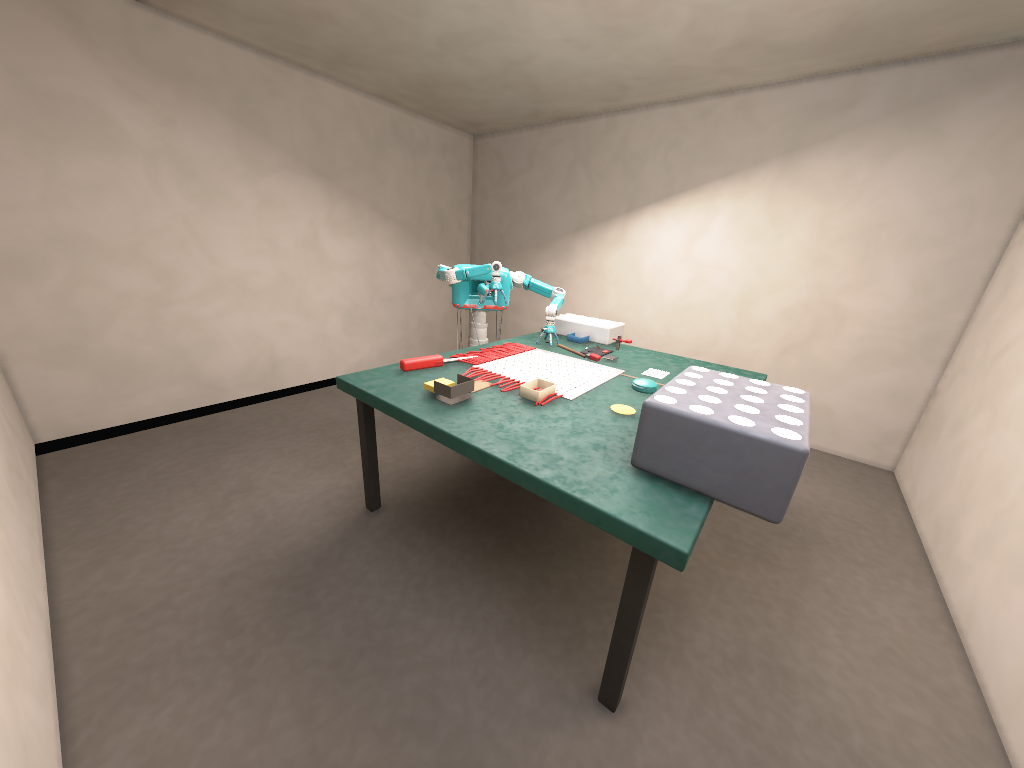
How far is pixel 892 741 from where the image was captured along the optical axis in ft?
3.62

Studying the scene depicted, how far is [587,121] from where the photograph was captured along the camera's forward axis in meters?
3.39

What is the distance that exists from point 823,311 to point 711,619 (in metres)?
2.43

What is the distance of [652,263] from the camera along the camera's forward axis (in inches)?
130.87

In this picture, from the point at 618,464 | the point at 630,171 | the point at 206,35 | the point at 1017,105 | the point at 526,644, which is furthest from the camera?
the point at 630,171

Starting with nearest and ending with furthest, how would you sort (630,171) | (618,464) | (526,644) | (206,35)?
1. (618,464)
2. (526,644)
3. (206,35)
4. (630,171)

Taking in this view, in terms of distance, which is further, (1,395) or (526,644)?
(1,395)

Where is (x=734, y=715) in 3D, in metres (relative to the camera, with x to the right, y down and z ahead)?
(0.702, 1.046, 1.142)

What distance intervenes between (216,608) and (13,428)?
1.63 meters

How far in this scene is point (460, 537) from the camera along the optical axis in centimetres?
176.5

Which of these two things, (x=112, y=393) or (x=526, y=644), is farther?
(x=112, y=393)

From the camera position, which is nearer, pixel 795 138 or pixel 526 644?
pixel 526 644

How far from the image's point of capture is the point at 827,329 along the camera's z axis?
2676 millimetres

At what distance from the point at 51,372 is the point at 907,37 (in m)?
5.32

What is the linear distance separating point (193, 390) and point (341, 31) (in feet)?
8.93

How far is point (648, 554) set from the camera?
84.4cm

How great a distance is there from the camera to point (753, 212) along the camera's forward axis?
2.79m

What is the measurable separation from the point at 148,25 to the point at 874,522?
5.19 metres

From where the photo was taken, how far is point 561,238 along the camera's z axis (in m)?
3.83

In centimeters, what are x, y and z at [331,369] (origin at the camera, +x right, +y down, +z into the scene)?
(-181.0, -14.5, 362.8)

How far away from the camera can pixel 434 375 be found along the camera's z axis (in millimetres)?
1740

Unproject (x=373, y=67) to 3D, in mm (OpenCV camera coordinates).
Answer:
(-1045, -2387, 2729)

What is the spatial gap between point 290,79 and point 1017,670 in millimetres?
4902
